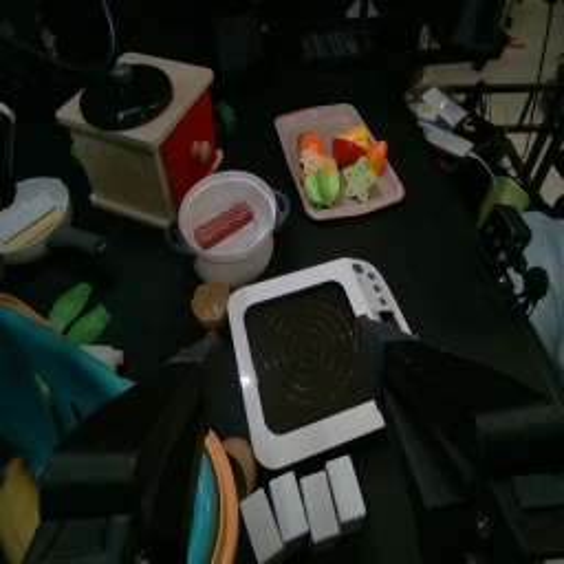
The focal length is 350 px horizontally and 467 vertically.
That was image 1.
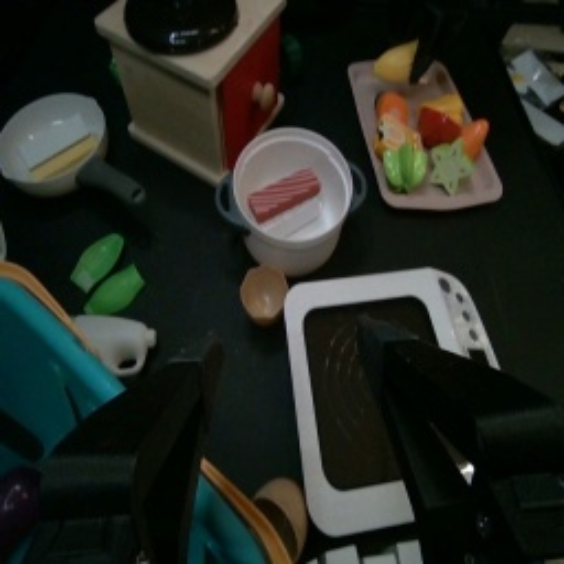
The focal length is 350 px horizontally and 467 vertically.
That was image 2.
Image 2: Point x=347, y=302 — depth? Roughly 30.5 cm
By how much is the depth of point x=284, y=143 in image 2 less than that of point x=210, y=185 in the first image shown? 7.0 cm
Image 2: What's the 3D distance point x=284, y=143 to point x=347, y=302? Roughly 14.4 cm
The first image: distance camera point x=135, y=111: Roughly 39.2 cm
